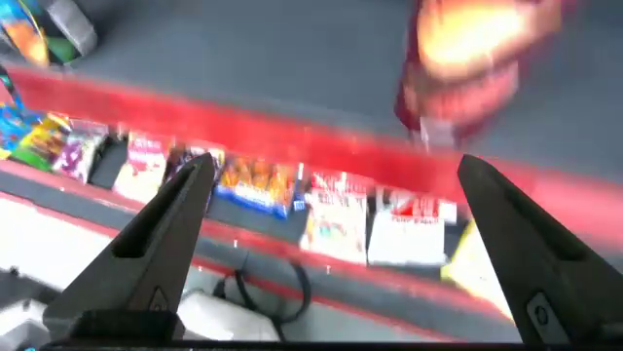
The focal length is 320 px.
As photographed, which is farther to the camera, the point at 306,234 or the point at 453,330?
the point at 453,330

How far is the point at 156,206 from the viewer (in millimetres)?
93

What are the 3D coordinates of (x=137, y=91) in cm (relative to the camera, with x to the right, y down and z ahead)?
(-14.3, -7.1, 26.2)

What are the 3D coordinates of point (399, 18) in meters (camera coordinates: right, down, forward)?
(0.078, -0.139, 0.280)

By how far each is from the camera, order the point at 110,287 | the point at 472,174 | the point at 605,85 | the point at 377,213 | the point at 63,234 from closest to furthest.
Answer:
the point at 110,287, the point at 472,174, the point at 605,85, the point at 377,213, the point at 63,234

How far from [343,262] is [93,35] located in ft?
1.654

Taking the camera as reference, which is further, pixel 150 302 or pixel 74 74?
pixel 74 74

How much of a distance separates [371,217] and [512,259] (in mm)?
523

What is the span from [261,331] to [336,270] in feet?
1.167

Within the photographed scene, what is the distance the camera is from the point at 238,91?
25.2 cm

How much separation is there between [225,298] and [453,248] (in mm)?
690

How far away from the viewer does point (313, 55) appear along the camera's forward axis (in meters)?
0.265

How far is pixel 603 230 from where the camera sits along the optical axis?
0.204 meters

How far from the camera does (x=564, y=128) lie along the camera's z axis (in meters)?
0.215

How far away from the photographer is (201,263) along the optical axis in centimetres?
105.9

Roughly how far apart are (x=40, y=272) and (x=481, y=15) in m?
1.537

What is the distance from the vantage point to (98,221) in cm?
112.6

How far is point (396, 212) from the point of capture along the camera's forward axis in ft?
1.946

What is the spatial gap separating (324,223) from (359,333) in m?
0.546

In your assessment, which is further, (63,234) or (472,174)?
(63,234)

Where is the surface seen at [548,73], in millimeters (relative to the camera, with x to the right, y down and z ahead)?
(177, -77, 237)

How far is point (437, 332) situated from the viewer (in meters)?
0.884

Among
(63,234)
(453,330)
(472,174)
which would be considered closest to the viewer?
(472,174)
